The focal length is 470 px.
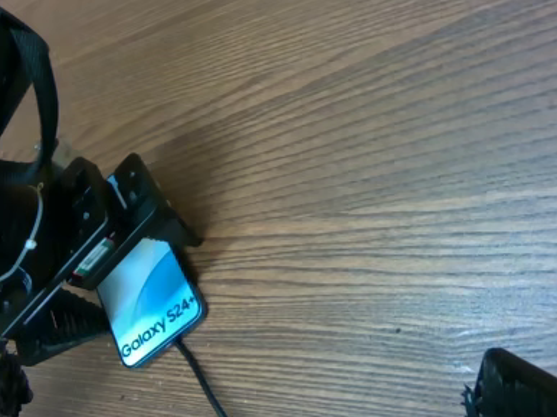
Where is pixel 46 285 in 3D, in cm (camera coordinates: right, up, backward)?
(-13.1, -4.3, -25.6)

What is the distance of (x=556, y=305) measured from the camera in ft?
0.786

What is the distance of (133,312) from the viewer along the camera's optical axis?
34.2 centimetres

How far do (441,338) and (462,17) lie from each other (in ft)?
0.655

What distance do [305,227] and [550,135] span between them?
0.490ft

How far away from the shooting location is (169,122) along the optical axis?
397mm

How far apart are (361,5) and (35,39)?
22.8cm

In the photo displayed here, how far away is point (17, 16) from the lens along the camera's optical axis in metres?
0.576

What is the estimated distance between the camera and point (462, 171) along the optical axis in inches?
10.90

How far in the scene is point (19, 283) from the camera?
0.262 metres

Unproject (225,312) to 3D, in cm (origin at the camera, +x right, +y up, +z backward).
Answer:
(-3.7, -7.2, -32.2)

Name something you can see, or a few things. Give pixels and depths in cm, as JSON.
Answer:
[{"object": "phone", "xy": [153, 306], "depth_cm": 33.5}]

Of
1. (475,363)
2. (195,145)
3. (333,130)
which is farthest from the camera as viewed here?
(195,145)

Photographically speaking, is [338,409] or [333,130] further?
[333,130]

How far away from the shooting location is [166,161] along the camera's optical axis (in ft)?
1.267

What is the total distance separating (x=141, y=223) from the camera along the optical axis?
266 mm

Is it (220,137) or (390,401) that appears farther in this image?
(220,137)

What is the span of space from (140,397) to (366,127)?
0.249m
